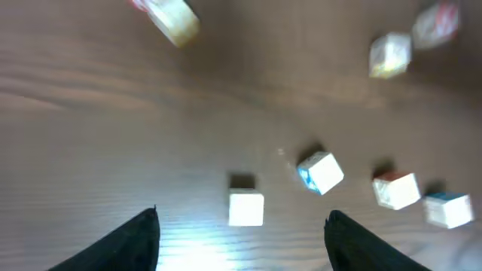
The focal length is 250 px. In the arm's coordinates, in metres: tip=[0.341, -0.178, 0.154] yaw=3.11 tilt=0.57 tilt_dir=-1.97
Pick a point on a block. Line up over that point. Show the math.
Block: at (449, 213)
Spot straight below the gripper: (206, 179)
Gap right in the image ≈ 0.274 m
Gap up in the image ≈ -0.039 m
Image right, in the arm's axes = (cos(yaw), sin(yaw)) = (cos(3.11), sin(3.11)) = (-1.000, 0.032)
Image up, in the arm's axes = (-sin(yaw), cos(yaw)) = (-0.032, -1.000)
Move = gap right × image right + gap up × image up = 0.274 × (-1.000, 0.032) + (-0.039) × (-0.032, -1.000) = (-0.273, 0.048) m
Target = tip + move = (0.341, -0.178) + (-0.273, 0.048) = (0.068, -0.130) m
Length of the move = √((-0.273)² + 0.048²) = 0.277 m
Lined up before the move (within 0.02 m)? 0.277 ≥ 0.02, so no
